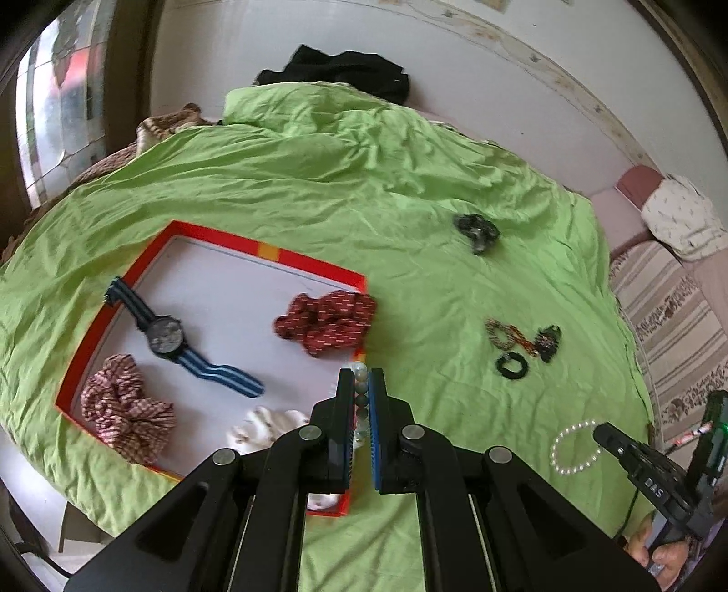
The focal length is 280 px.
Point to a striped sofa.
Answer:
[674,328]

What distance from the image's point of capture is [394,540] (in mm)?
177

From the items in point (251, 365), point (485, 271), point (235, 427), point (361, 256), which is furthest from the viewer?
point (485, 271)

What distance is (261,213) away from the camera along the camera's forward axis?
393 mm

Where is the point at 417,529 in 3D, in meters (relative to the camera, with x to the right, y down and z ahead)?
(0.050, 0.203, 0.187)

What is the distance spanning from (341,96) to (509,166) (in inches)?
17.52

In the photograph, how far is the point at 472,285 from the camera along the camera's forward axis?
44.8cm

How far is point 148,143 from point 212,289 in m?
0.48

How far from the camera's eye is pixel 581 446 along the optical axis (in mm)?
290

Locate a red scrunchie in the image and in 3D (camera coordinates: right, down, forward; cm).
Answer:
(326, 321), at (-3.5, 1.8, 27.0)

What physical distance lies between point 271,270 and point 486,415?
31.6 centimetres

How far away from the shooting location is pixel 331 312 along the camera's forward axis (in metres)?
0.27

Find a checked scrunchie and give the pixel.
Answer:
(125,410)

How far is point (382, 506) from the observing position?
0.19 meters

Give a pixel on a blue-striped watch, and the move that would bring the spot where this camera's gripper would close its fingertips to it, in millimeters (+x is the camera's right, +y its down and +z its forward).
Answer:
(166, 335), offset (-180, -5, 80)

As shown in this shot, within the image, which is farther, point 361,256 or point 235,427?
point 361,256

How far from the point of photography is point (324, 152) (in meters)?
0.51

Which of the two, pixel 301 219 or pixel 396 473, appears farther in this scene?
pixel 301 219

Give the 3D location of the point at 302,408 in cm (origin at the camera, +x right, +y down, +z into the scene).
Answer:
(-5.3, 9.4, 23.4)

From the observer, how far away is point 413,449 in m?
0.07

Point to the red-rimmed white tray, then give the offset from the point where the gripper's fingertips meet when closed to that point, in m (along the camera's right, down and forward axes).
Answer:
(219, 239), offset (-0.178, -0.114, 0.179)

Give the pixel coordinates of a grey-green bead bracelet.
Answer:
[361,396]

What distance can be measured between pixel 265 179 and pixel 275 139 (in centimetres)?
9.9
